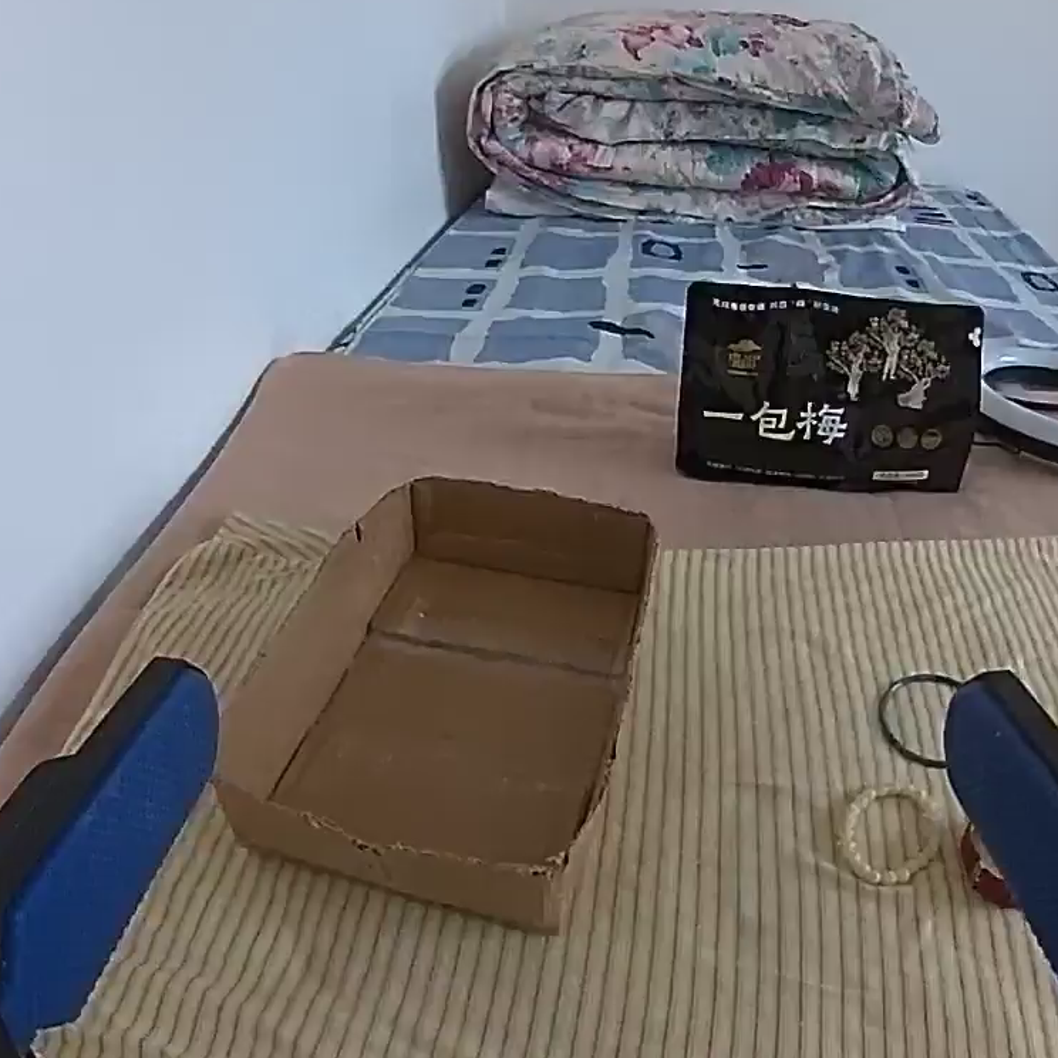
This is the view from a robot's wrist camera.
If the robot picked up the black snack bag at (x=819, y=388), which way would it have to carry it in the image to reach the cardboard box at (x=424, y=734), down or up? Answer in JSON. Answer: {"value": "down"}
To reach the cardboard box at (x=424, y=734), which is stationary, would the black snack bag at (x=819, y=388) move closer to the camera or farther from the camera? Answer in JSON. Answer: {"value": "closer"}
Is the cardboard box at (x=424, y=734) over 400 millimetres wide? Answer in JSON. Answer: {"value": false}
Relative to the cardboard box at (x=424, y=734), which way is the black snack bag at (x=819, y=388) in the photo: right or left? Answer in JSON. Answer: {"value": "right"}
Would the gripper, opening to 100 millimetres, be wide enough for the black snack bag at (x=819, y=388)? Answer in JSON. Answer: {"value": false}
